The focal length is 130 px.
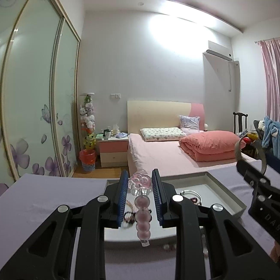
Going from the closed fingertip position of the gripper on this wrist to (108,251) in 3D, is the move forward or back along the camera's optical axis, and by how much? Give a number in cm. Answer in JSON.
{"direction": "forward", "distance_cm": 3.7}

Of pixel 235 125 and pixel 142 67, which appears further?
pixel 235 125

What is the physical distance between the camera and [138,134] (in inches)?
86.69

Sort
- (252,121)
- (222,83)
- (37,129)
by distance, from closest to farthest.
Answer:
(37,129)
(252,121)
(222,83)

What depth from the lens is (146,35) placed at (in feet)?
6.237

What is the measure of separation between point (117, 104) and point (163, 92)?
0.842 meters

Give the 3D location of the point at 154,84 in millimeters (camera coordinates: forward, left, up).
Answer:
(2163, -256, 955)

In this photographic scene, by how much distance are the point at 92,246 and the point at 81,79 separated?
240.0cm

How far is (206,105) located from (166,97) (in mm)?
889

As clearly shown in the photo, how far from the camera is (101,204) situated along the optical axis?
0.071 m

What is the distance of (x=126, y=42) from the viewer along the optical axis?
189.6 centimetres

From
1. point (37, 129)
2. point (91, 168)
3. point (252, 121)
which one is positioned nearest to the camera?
point (37, 129)

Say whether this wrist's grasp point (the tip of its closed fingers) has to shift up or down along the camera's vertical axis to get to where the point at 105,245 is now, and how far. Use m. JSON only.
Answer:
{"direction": "down", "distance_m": 0.147}

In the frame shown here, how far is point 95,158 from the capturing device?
2088 millimetres

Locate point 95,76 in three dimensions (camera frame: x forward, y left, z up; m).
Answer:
(1.976, 0.760, 1.076)

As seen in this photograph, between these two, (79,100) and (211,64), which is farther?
(211,64)

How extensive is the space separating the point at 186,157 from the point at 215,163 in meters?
0.317

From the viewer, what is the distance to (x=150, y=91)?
2181 millimetres

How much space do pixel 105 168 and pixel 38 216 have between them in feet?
5.980

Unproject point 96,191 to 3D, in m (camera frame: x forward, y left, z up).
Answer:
(0.350, 0.126, -0.148)

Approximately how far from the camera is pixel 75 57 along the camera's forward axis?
173.2cm

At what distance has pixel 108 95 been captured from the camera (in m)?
2.094

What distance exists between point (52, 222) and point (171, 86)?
2464 millimetres

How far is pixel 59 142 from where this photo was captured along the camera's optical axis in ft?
4.588

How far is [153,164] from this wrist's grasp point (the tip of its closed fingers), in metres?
1.091

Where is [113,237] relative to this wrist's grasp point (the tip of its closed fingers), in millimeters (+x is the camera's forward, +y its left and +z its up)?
(71, 50, -153)

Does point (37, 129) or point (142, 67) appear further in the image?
point (142, 67)
